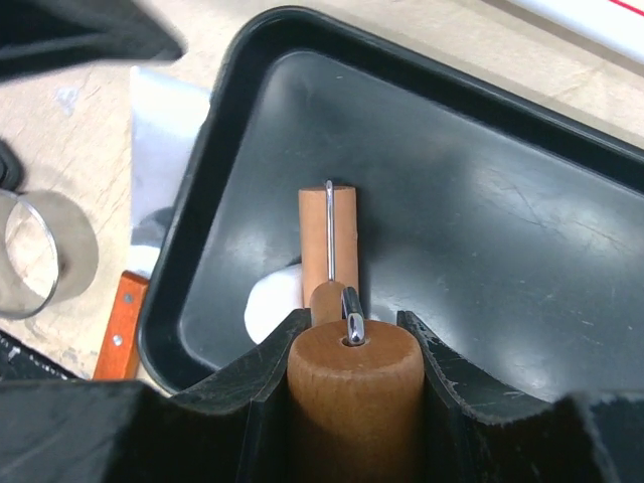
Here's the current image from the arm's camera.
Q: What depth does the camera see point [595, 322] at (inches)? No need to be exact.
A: 9 in.
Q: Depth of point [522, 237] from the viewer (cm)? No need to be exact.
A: 23 cm.
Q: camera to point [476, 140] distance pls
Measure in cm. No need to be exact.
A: 23 cm.
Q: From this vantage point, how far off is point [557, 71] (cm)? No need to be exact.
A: 22 cm.
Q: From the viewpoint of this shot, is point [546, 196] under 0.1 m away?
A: No.
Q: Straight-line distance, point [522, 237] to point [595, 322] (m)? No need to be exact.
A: 0.06 m.
